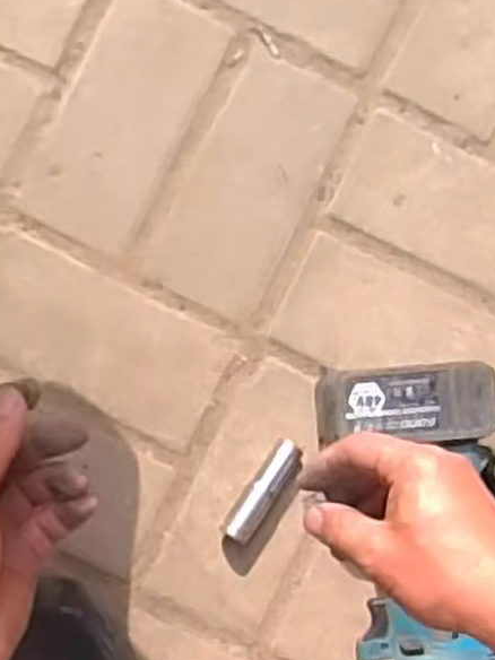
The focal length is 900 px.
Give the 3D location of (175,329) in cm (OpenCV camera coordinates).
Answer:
(-5.0, 0.1, 64.3)

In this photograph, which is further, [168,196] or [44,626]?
[168,196]

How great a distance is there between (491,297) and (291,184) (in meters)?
0.165

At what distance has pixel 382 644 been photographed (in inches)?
22.42

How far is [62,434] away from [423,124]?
1.275 feet

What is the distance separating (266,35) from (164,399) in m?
0.267

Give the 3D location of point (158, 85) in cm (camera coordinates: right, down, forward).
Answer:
(-6.2, -16.7, 67.3)

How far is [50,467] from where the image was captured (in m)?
0.415

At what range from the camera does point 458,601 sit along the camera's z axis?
1.226 ft

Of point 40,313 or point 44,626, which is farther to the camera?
point 40,313

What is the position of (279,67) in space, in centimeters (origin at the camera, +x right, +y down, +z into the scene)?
(2.3, -18.1, 68.0)

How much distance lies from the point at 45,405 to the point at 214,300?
0.453ft

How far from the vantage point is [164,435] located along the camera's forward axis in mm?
629

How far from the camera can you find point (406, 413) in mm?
569

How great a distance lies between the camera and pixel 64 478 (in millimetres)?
411

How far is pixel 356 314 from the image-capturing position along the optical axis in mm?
654

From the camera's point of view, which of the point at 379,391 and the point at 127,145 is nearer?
the point at 379,391

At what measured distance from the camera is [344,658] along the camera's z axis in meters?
0.602

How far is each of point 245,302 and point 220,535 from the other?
0.165 metres

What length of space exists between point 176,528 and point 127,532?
35mm

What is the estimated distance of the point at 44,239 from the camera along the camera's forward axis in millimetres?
651
